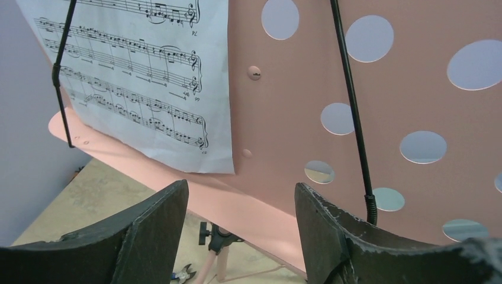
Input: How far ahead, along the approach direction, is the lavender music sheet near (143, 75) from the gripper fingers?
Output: Roughly 8 cm.
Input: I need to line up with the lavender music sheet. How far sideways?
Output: Left by 7 cm.
